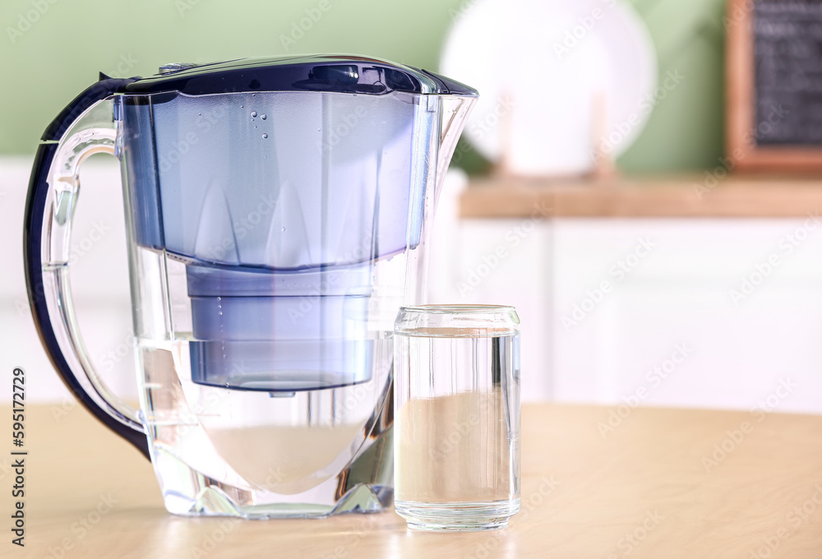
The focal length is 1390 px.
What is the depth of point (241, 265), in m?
0.774
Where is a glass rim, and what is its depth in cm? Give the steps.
Position in the image: (457, 309)
Endpoints: (399, 309), (515, 308)
Apparent size = sqrt((515 - 399)^2 + (309 - 308)^2) = 116 px
Actual size ≈ 6.2 cm
Distance = focal length * actual size / apparent size = 1390 * 6.2 / 116 = 74.3 cm
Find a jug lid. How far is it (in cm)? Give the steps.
Position in the image: (297, 76)
Endpoints: (124, 86), (474, 91)
Apparent size = sqrt((474 - 124)^2 + (91 - 86)^2) = 350 px
Actual size ≈ 19.3 cm
Distance = focal length * actual size / apparent size = 1390 * 19.3 / 350 = 76.6 cm
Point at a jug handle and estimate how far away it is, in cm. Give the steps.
Position in the image: (56, 248)
Endpoints: (66, 107), (99, 419)
Apparent size = sqrt((99 - 66)^2 + (419 - 107)^2) = 314 px
Actual size ≈ 18.0 cm
Distance = focal length * actual size / apparent size = 1390 * 18.0 / 314 = 79.7 cm
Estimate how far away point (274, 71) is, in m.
0.760
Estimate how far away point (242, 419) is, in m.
0.773
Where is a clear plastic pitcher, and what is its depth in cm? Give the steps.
Position in the image: (255, 270)
Endpoints: (235, 513), (271, 59)
Apparent size = sqrt((271 - 235)^2 + (513 - 59)^2) = 455 px
Actual size ≈ 25.5 cm
Distance = focal length * actual size / apparent size = 1390 * 25.5 / 455 = 77.9 cm
